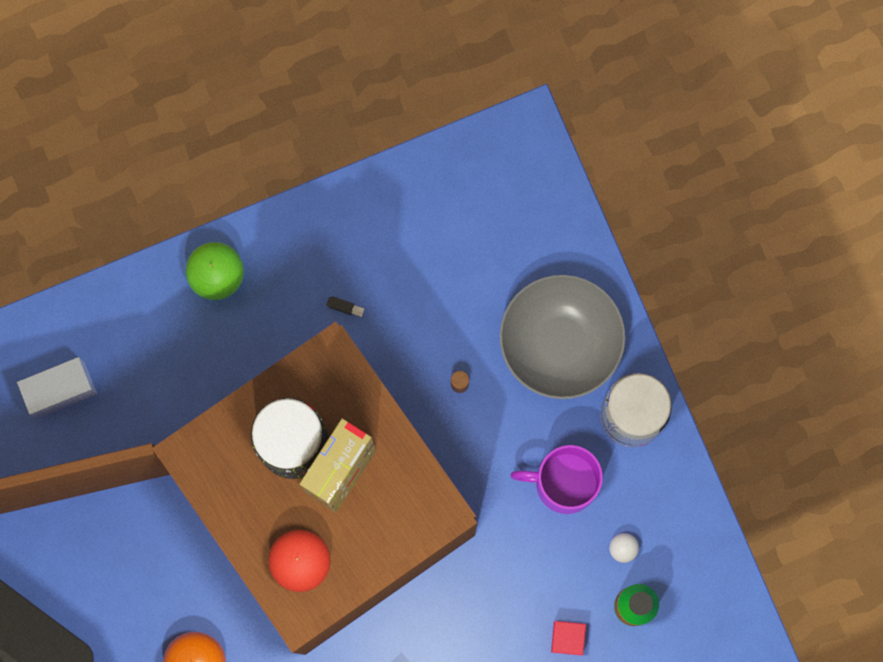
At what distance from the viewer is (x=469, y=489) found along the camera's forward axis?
3.249 metres

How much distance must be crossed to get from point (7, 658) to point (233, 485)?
47.4 centimetres

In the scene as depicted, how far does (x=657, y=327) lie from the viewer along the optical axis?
13.745ft

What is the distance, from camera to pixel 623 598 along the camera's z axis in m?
3.129

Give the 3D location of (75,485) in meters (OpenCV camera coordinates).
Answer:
(-0.479, 0.203, 3.118)

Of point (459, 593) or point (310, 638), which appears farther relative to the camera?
point (459, 593)

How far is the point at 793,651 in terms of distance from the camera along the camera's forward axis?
321.6cm

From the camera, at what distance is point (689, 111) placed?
4.245 m

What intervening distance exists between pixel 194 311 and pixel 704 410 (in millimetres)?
1204

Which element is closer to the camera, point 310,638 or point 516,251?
point 310,638

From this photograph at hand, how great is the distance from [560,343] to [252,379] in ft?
1.619

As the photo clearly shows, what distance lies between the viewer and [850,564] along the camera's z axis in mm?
4129

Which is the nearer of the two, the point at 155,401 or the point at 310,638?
the point at 310,638

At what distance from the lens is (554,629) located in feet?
10.435

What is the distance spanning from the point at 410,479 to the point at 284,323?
411 mm

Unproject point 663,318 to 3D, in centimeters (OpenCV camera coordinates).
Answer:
(39.1, -2.1, 419.2)

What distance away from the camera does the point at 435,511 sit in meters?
2.963
